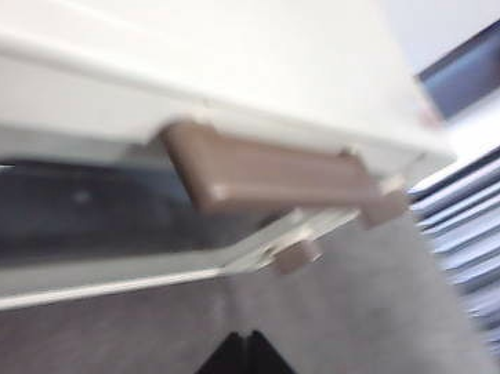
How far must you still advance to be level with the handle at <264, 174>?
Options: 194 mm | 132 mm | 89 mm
89 mm

